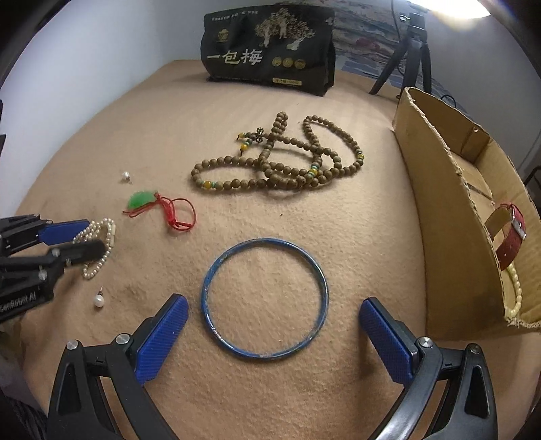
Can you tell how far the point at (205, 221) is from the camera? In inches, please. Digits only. 5.4
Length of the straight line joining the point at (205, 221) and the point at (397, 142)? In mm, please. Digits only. 227
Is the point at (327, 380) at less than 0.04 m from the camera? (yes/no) No
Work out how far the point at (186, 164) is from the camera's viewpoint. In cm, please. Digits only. 17.1
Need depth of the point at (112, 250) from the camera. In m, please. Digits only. 0.128
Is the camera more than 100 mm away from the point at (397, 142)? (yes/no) Yes
